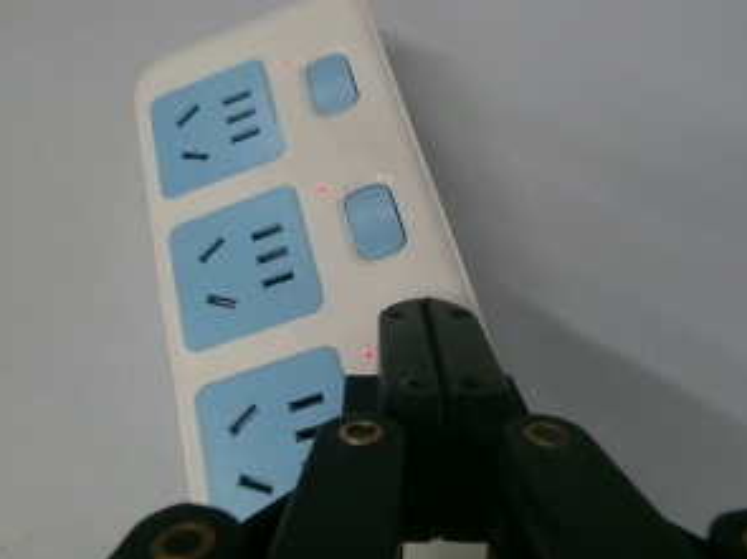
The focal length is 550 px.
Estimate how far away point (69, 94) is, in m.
0.198
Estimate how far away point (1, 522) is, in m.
0.154
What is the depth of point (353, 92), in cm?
13.7
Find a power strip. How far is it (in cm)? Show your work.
Location: (297, 221)
Endpoints: (163, 299), (437, 198)
Apparent span = √((437 - 163)² + (299 - 198)²) = 292 px
True span ≈ 6.8 cm
Distance from the camera = focal length · true span / apparent span = 550 · 6.8 / 292 = 12.8 cm
